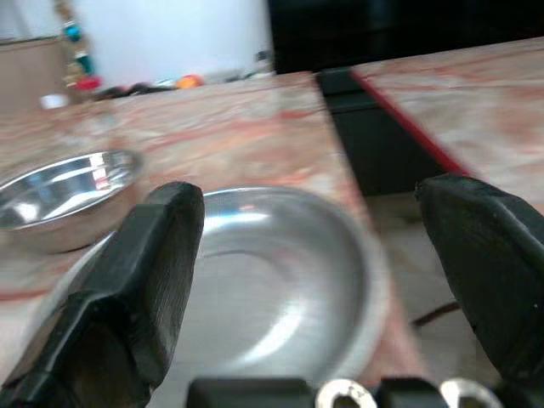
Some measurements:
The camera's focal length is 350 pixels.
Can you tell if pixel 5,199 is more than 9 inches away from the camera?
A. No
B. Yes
B. Yes
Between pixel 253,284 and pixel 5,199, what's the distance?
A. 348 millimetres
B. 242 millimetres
B. 242 millimetres
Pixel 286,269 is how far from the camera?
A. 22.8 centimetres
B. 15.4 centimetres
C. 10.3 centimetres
A. 22.8 centimetres
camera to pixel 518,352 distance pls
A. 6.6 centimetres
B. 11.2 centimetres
A. 6.6 centimetres
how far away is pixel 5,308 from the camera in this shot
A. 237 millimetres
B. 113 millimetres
A. 237 millimetres
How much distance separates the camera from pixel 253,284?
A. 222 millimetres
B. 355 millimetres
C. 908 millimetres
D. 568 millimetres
A. 222 millimetres
